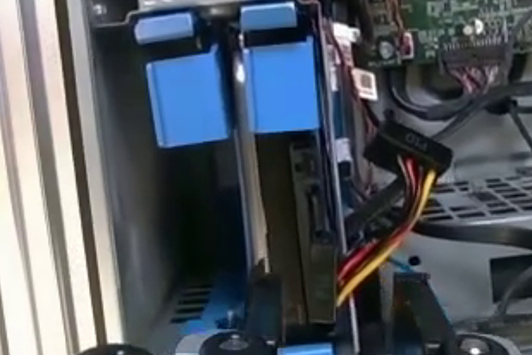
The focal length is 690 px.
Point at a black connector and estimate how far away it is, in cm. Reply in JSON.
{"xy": [395, 142], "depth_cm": 20.1}
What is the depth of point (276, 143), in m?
0.212
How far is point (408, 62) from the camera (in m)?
0.340
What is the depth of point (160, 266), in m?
0.267
